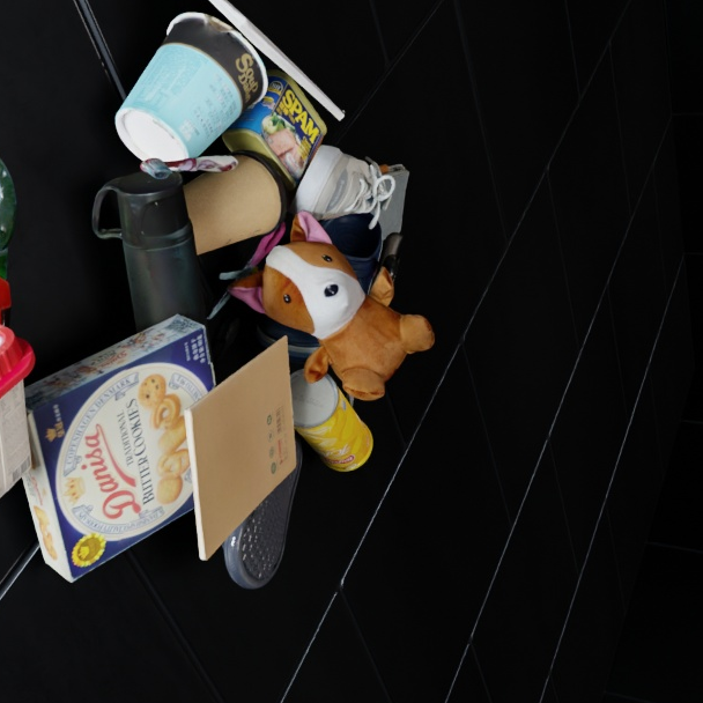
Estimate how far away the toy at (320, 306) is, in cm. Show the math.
Opposite edges: (255, 254), (385, 389)
Actual span across the view: about 19.7 cm
Apparent span = sqrt((385 - 255)^2 + (389 - 254)^2) = 187 px
Focal length: about 1060 px
Distance from the camera = focal length * actual span / apparent span = 1060 * 19.7 / 187 = 111.7 cm
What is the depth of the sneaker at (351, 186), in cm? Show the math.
Opposite edges: (304, 172), (387, 206)
Actual span across the view: about 10.2 cm
Apparent span = sqrt((387 - 304)^2 + (206 - 172)^2) = 90 px
Distance from the camera = focal length * actual span / apparent span = 1060 * 10.2 / 90 = 120.1 cm
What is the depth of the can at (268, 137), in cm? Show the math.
Opposite edges: (283, 72), (232, 153)
Actual span across the view: about 10.0 cm
Apparent span = sqrt((283 - 232)^2 + (153 - 72)^2) = 96 px
Distance from the camera = focal length * actual span / apparent span = 1060 * 10.0 / 96 = 110.4 cm
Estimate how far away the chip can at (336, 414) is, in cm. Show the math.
Opposite edges: (292, 372), (360, 467)
Actual span across the view: about 13.7 cm
Apparent span = sqrt((360 - 292)^2 + (467 - 372)^2) = 117 px
Distance from the camera = focal length * actual span / apparent span = 1060 * 13.7 / 117 = 124.1 cm
